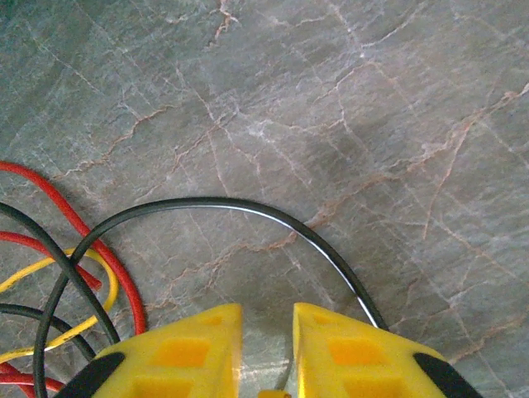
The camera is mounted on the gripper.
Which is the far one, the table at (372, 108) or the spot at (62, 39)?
spot at (62, 39)
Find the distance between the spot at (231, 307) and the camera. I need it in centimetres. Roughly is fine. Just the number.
9
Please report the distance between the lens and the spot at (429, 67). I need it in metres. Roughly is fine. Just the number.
0.08
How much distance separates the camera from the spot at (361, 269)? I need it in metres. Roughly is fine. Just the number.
0.09
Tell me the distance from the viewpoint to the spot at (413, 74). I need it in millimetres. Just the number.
84
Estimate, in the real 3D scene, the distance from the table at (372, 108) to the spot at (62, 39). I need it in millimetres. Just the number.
106
